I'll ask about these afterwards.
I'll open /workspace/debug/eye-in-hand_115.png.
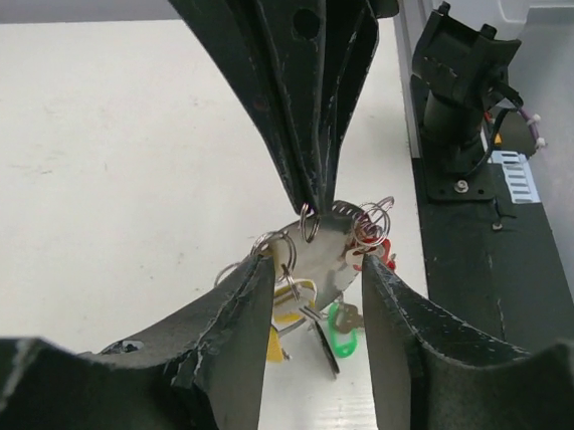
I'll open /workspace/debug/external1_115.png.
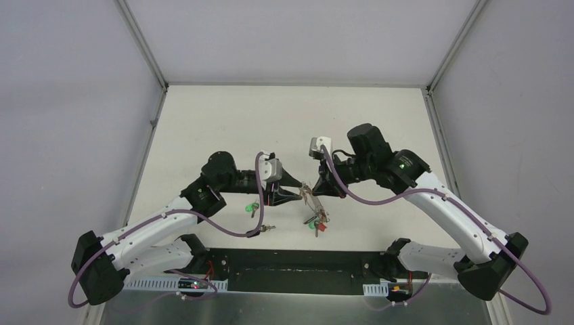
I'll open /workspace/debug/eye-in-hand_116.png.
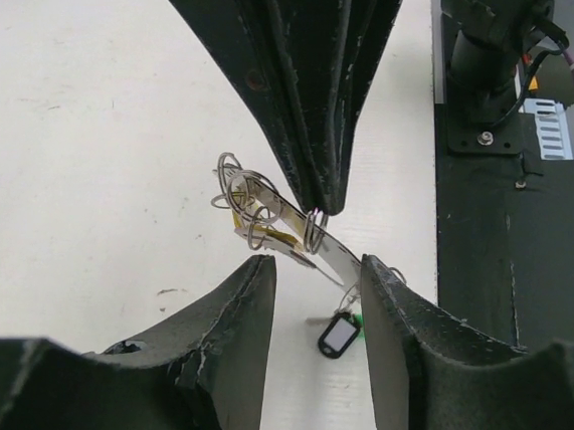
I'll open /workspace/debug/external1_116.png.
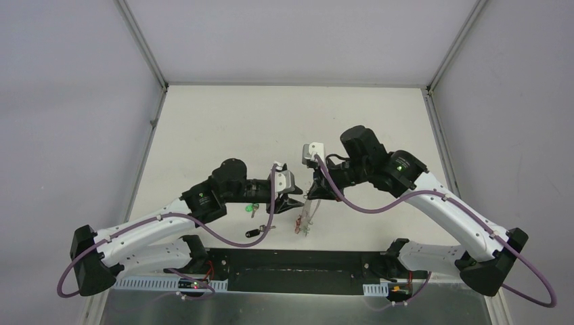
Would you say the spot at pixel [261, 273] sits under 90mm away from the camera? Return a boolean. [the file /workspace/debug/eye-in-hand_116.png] False
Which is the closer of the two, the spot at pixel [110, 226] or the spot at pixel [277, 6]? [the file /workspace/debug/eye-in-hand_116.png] The spot at pixel [277, 6] is in front.
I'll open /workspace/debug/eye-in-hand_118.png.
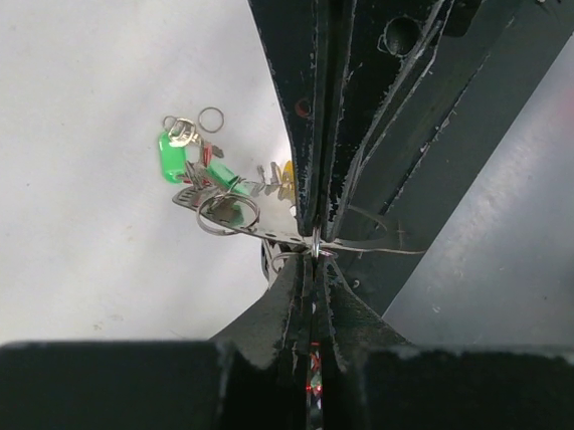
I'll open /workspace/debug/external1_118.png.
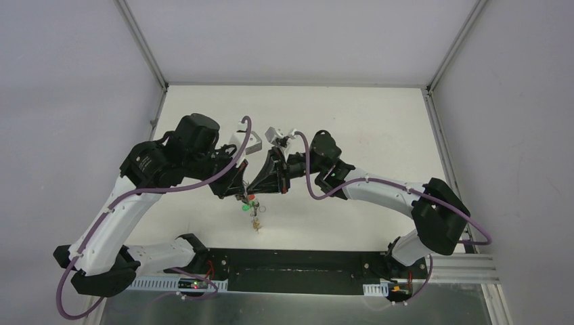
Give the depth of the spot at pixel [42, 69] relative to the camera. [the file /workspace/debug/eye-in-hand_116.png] 521mm, roughly.
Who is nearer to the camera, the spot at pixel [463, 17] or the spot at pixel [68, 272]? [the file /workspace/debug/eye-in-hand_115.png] The spot at pixel [463, 17], by the look of it.
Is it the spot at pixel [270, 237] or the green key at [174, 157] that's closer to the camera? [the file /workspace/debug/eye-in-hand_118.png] Should be the spot at pixel [270, 237].
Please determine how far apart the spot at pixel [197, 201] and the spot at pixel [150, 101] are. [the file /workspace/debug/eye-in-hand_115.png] Around 177mm, point to point.
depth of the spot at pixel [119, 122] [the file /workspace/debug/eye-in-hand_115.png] Roughly 543mm from the viewpoint.
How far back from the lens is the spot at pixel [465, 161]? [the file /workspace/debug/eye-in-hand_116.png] I'd say 400mm.
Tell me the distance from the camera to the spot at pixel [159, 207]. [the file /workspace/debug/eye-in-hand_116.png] 425mm, roughly.
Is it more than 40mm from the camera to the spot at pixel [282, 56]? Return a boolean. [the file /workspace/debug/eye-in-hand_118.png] True
